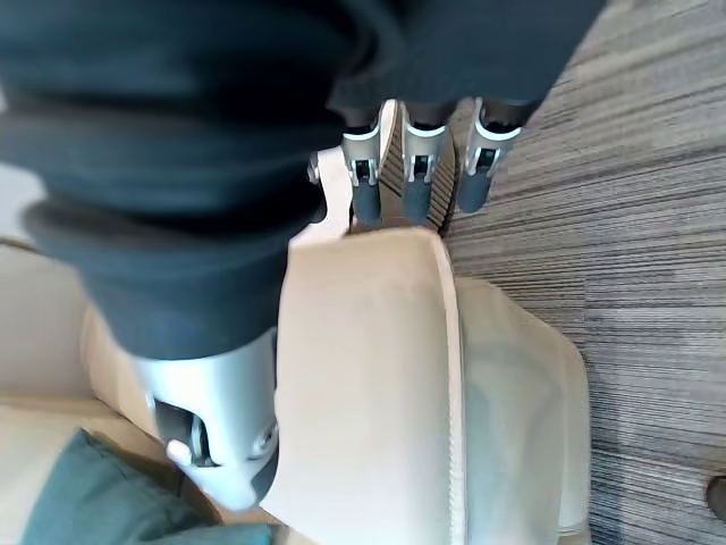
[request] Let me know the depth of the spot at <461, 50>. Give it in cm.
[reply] Approximately 6.2 cm.
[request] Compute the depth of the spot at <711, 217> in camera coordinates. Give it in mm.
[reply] Approximately 532 mm.
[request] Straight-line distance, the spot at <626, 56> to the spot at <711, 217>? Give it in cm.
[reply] The distance is about 35.5 cm.
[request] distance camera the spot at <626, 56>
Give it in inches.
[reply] Looks like 26.2 in.
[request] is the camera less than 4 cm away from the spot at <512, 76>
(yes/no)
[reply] No
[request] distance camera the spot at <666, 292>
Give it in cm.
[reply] Estimated at 54.8 cm.
